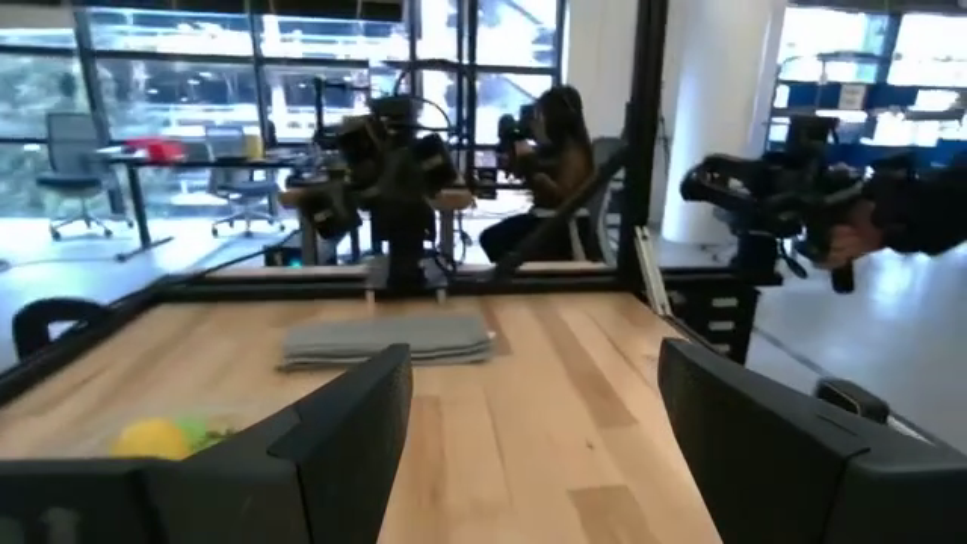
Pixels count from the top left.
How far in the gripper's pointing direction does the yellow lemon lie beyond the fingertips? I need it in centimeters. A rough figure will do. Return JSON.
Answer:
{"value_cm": 15}
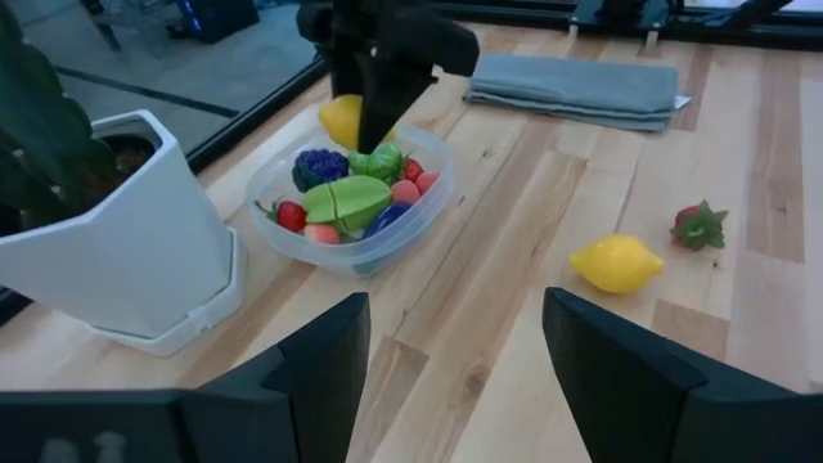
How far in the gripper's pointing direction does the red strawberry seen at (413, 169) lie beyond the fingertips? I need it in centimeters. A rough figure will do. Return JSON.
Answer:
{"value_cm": 30}
